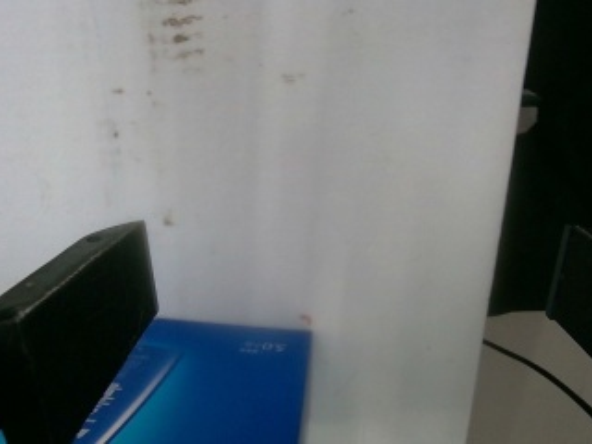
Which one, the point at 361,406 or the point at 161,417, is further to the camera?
the point at 361,406

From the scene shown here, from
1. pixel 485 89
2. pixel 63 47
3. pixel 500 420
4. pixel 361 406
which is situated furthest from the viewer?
pixel 500 420

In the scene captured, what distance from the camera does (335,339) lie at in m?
0.333

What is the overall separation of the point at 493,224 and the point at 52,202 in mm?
345

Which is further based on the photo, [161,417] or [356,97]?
[356,97]

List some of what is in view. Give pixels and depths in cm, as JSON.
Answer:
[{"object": "box", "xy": [215, 383], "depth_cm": 26.4}]

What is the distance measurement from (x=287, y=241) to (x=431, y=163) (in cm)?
12.3

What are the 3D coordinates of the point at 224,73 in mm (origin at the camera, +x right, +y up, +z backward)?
(-51, 106, -288)

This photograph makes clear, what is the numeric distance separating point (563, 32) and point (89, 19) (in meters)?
0.399

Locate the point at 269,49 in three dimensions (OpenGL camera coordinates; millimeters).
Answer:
(-19, 121, -281)

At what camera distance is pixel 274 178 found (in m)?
0.304

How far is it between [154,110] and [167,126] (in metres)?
0.015

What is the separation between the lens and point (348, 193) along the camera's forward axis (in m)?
0.301

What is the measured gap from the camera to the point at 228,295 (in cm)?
33.3

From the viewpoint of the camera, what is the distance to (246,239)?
319 millimetres

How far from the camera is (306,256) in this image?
31.7 cm

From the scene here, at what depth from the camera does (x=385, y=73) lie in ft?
0.907

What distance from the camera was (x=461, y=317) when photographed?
31.7cm
